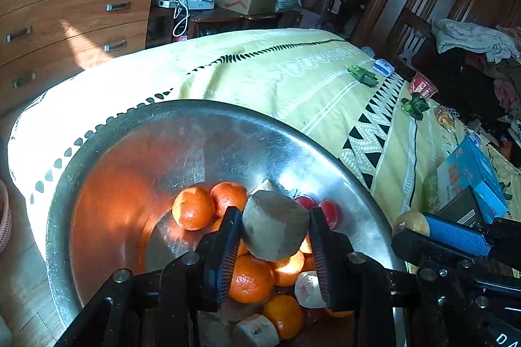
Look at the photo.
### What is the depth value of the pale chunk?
100mm

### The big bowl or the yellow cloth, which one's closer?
the big bowl

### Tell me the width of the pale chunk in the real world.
33mm

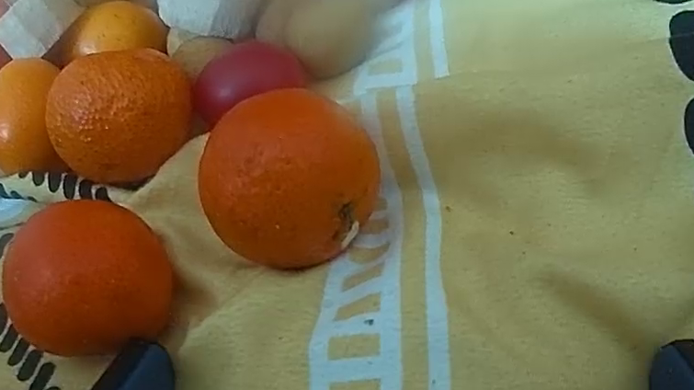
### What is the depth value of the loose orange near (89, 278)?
100mm

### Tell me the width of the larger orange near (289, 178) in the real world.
37mm

